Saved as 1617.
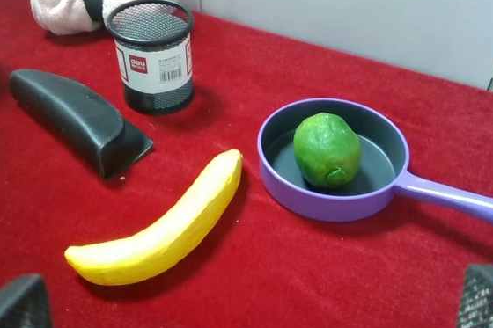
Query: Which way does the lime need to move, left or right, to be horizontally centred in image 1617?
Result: Left
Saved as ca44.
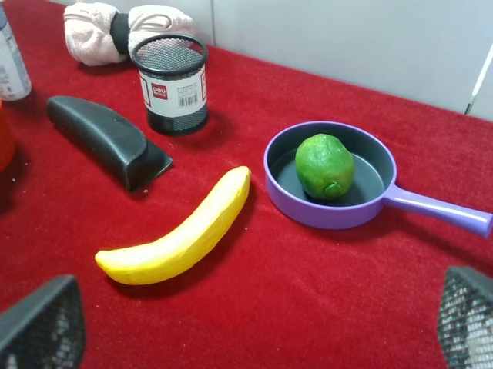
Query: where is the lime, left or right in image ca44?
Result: Right
